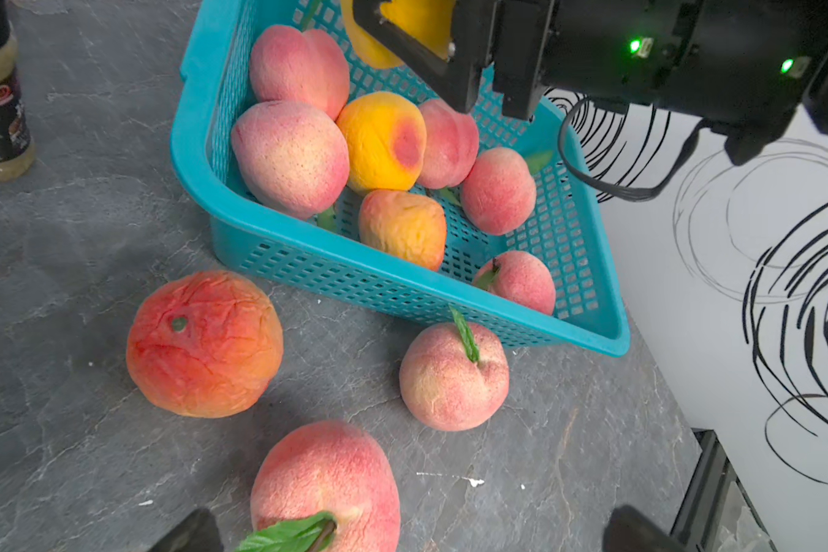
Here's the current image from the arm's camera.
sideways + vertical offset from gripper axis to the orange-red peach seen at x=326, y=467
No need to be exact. 4 cm to the left, 7 cm down
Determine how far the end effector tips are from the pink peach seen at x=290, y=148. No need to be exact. 22 cm
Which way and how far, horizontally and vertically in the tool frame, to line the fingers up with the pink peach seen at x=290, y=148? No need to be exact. 7 cm to the left, 5 cm up
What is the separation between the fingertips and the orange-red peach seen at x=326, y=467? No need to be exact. 11 cm
